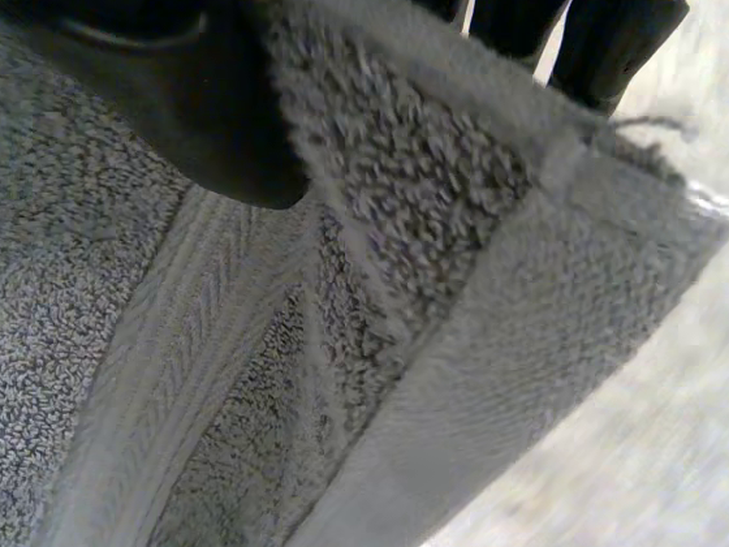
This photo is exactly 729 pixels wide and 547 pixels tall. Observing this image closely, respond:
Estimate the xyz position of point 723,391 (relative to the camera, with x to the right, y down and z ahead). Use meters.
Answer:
(0.368, 0.121, 0.528)

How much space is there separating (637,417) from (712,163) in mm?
280

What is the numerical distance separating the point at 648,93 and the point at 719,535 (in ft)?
1.530

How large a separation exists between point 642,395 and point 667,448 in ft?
0.192

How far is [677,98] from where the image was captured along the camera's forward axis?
545 mm

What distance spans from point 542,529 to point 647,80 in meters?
0.508

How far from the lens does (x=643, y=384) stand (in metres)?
0.549

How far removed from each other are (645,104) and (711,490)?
410mm

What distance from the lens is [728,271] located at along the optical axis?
52.9cm

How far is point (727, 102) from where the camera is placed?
531 mm

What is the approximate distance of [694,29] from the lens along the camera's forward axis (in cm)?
54.0

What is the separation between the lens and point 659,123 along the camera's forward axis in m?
0.549

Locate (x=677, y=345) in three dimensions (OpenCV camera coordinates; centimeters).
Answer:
(33.0, 7.6, 54.1)

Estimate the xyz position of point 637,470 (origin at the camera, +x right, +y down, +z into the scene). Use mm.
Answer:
(290, 209, 548)

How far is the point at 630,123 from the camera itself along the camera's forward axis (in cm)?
56.0

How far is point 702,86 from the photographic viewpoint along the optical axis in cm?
53.8

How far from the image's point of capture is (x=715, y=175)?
534 millimetres

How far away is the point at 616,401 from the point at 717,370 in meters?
0.104
